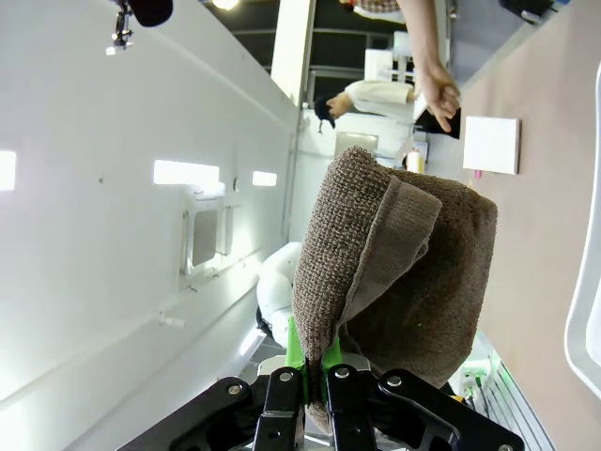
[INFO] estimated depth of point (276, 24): 199.6 inches
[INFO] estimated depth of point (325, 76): 214.8 inches
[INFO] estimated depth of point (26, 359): 50.2 inches
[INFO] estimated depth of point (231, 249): 145.7 inches
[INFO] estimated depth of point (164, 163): 94.5 inches
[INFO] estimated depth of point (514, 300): 20.4 inches
